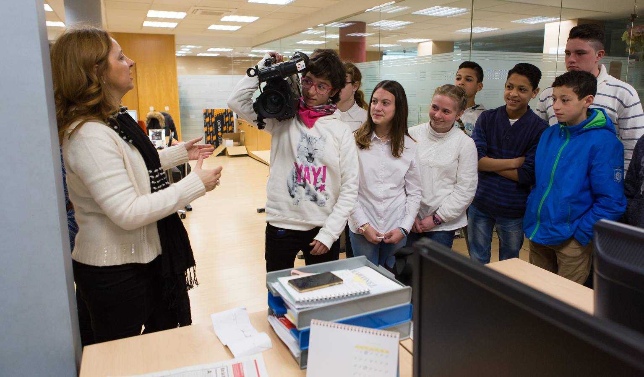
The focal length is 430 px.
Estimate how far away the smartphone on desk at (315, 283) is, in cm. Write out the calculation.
Endpoints: (291, 286), (340, 278)
True size ≈ 13.8 cm
Size in the image = √((340 − 291)² + (286 − 278)²) = 50 px
Depth = focal length × true size / size in the image = 430 × 13.8 / 50 = 118.7 cm
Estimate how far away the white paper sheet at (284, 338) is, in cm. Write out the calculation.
Endpoints: (268, 315), (300, 357)
True size ≈ 14.3 cm
Size in the image = √((300 − 268)² + (357 − 315)²) = 53 px
Depth = focal length × true size / size in the image = 430 × 14.3 / 53 = 116.0 cm
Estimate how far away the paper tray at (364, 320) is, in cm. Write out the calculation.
Endpoints: (297, 344), (411, 319)
True size ≈ 31.5 cm
Size in the image = √((411 − 297)² + (344 − 319)²) = 117 px
Depth = focal length × true size / size in the image = 430 × 31.5 / 117 = 115.8 cm
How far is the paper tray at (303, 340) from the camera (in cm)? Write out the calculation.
Endpoints: (278, 337), (412, 334)
True size ≈ 38.1 cm
Size in the image = √((412 − 278)² + (337 − 334)²) = 134 px
Depth = focal length × true size / size in the image = 430 × 38.1 / 134 = 122.3 cm
